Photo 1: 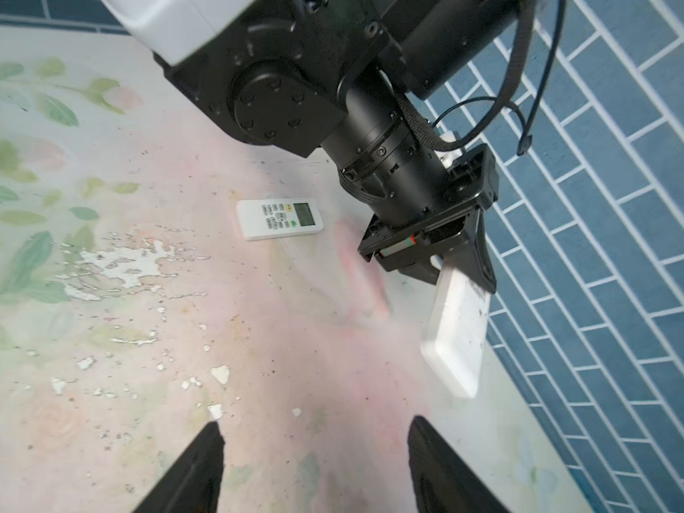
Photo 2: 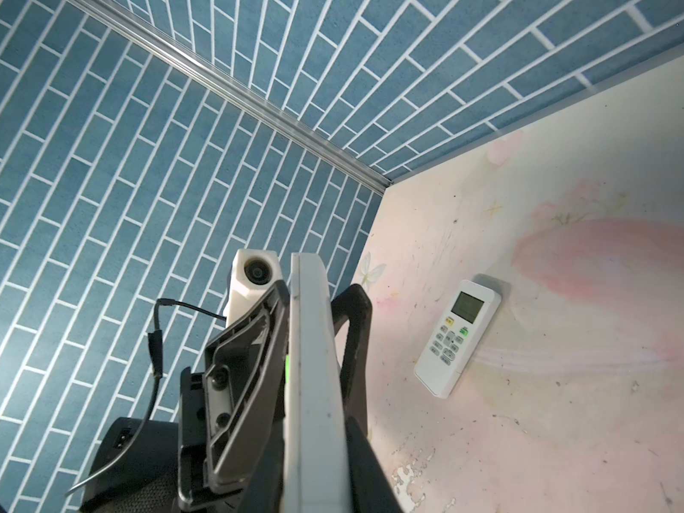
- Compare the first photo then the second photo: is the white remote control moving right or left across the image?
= right
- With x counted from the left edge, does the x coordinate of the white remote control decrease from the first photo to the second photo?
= no
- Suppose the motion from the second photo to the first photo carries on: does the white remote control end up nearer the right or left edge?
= left
